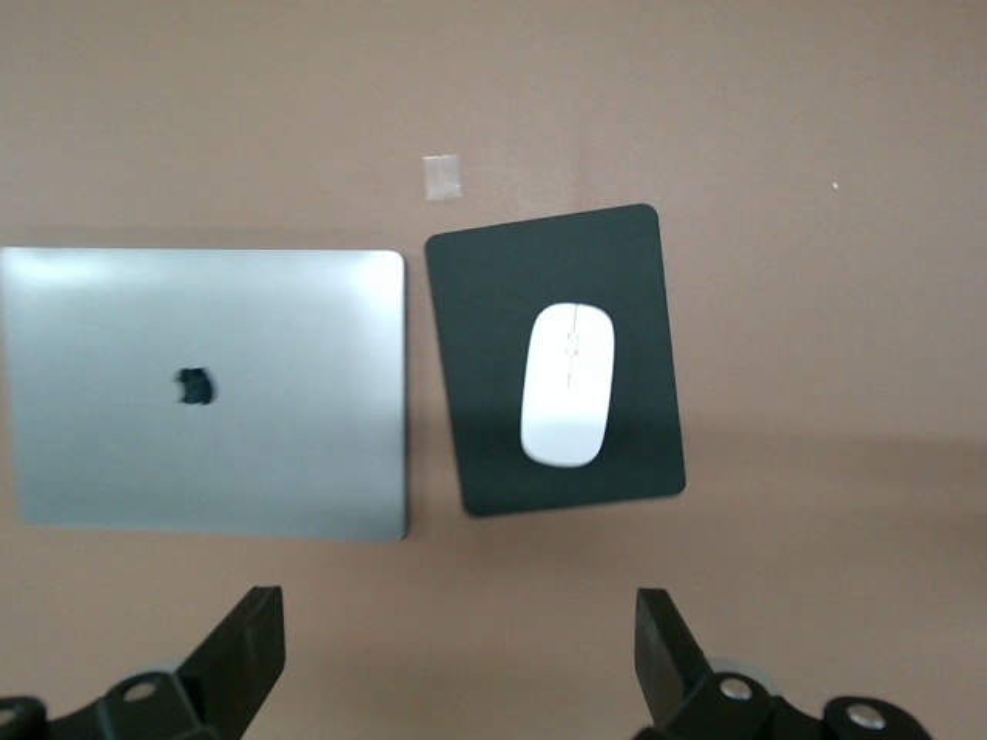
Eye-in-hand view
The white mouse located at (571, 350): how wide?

about 6.1 centimeters

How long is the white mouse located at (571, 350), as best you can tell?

about 11.6 centimeters

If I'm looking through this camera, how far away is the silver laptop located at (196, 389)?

about 43.5 centimeters

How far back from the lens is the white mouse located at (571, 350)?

about 42.0 centimeters

